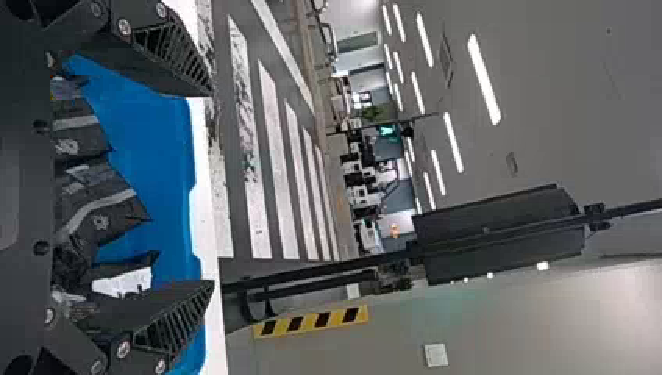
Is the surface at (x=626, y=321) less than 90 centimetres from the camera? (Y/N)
N
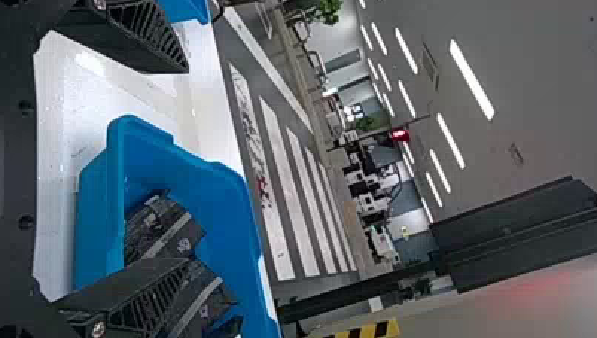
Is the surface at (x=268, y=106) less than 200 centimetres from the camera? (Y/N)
N
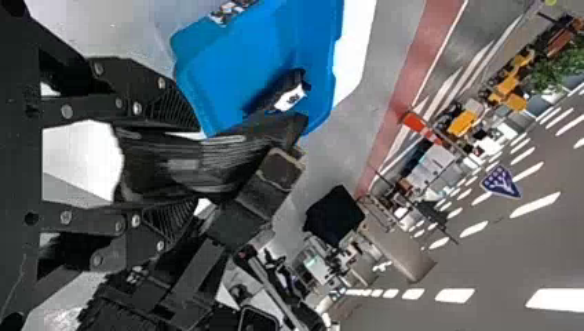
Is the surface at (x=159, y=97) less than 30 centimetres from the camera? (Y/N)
Y
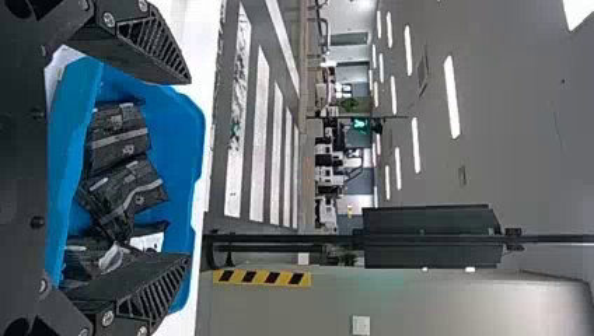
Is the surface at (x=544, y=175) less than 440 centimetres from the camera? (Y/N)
Y
